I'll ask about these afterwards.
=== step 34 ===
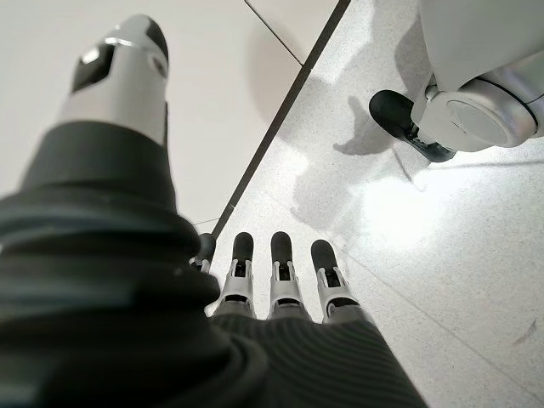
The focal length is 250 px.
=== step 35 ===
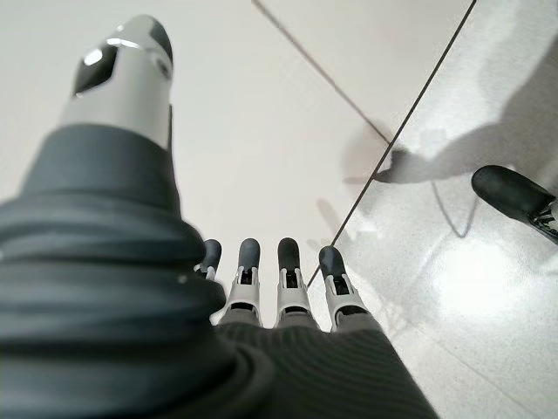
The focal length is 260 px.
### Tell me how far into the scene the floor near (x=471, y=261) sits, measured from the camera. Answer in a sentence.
I'd estimate 511mm.

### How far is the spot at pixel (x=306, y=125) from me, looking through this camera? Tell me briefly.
Looks like 310mm.

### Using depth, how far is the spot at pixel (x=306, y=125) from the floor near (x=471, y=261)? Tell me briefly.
463mm or so.

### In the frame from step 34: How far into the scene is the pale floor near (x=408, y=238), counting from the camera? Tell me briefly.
Maybe 562mm.

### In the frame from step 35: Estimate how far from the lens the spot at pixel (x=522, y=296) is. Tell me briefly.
Around 463mm.

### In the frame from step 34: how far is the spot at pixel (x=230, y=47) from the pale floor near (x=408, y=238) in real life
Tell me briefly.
Roughly 524mm.

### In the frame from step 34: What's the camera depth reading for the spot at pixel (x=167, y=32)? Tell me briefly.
292mm or so.

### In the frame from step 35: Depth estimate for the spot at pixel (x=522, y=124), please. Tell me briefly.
Roughly 464mm.

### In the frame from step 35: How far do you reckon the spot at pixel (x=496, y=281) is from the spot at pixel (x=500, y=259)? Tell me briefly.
Around 44mm.

